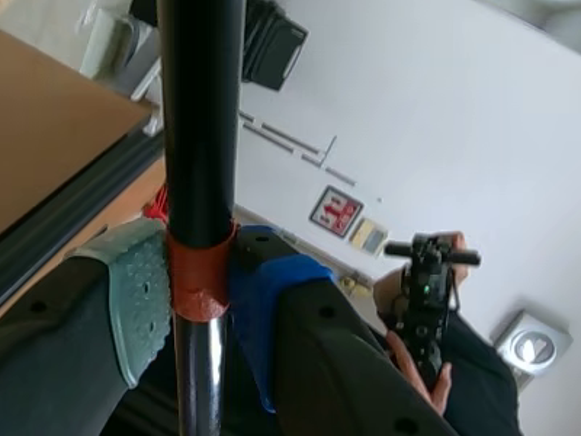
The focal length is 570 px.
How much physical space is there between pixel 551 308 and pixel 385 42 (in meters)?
1.260

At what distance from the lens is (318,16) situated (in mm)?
2181

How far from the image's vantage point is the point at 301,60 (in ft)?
7.356

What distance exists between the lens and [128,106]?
28.00 inches

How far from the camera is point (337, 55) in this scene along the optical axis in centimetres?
221.4

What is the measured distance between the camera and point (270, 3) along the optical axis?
6.481ft

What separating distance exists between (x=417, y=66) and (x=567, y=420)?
1648mm

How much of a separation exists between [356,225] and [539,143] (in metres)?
0.761

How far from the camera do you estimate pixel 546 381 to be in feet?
8.094

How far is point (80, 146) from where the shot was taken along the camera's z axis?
61.3 cm

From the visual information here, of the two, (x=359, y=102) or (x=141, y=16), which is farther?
(x=359, y=102)

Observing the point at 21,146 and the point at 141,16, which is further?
the point at 141,16

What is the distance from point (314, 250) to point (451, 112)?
0.794 meters

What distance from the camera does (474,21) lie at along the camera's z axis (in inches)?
82.50

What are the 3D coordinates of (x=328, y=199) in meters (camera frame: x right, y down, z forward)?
(0.157, -0.075, 2.399)

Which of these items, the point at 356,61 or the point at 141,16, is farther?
the point at 356,61

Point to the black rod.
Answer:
(201, 55)

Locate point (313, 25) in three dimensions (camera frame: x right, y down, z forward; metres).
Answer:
(0.084, -0.737, 2.194)
